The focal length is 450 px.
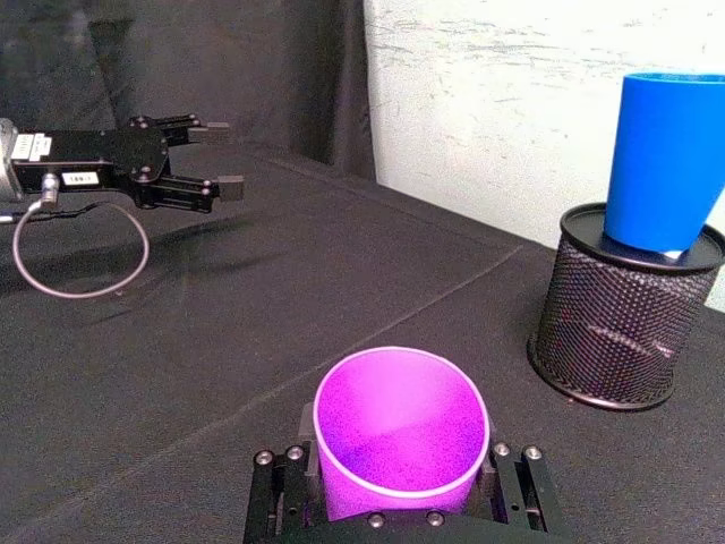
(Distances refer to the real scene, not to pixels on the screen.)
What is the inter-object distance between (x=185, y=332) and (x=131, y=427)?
0.292 ft

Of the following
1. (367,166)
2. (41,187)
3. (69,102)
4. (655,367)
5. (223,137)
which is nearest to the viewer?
(655,367)

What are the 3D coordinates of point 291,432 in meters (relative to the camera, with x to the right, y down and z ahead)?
(-0.039, 0.090, 0.250)

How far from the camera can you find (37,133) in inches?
12.50

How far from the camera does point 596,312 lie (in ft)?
0.787

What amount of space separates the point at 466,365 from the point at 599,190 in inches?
19.32

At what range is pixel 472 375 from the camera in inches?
11.40

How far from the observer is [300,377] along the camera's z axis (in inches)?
11.33

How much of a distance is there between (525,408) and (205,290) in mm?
266

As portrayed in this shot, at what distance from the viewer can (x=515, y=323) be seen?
339 millimetres

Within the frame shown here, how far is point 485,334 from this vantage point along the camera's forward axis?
32.7 centimetres

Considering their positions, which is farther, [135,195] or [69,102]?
[69,102]

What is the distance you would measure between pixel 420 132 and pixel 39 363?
778 mm

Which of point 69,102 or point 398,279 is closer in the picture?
point 398,279

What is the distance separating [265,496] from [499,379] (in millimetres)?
195

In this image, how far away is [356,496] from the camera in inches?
4.85

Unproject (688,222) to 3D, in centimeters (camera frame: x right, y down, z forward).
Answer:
(16.1, -2.5, 21.7)

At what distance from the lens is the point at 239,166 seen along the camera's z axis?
0.701m

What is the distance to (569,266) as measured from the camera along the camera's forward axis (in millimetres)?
249

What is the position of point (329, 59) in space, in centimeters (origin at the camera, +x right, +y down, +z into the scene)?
(-6.5, -42.5, 88.6)

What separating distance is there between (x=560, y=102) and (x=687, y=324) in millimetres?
524

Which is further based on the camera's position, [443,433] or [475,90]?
[475,90]

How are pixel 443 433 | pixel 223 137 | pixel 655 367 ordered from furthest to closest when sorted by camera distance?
1. pixel 223 137
2. pixel 655 367
3. pixel 443 433
